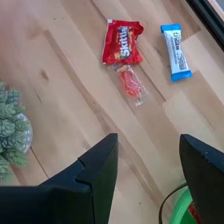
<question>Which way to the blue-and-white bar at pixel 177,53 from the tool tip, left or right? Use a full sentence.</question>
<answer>Compared with the jaws, the blue-and-white bar at pixel 177,53 is off to the right.</answer>
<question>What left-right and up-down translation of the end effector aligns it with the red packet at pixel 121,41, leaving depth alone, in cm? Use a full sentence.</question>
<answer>The lateral and vertical move bringing the gripper in line with the red packet at pixel 121,41 is 3.3 centimeters to the left and 4.5 centimeters up.</answer>
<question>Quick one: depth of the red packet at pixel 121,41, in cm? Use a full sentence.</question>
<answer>The estimated depth of the red packet at pixel 121,41 from the camera is 32.7 centimeters.</answer>
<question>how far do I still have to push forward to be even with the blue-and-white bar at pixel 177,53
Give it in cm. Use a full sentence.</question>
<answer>The fingertips would draw even with the blue-and-white bar at pixel 177,53 after a forward move of 24.0 centimeters.</answer>
